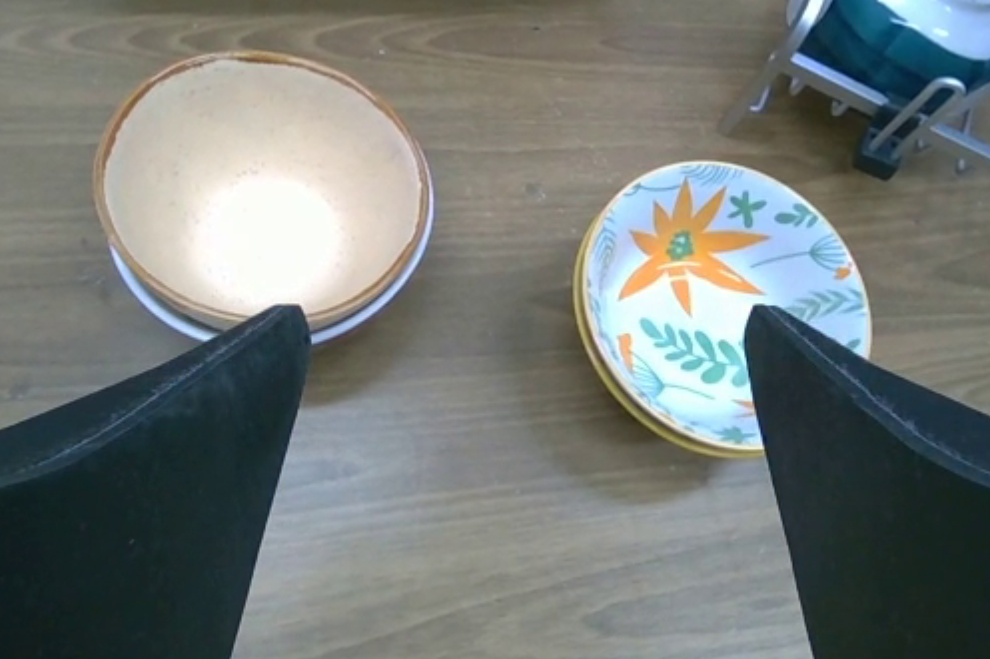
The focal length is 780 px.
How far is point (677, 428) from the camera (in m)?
0.280
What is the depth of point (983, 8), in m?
0.348
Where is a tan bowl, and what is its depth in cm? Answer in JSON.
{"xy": [264, 190], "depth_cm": 32.7}
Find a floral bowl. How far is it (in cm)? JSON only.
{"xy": [721, 296], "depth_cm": 35.7}
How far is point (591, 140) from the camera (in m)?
0.404
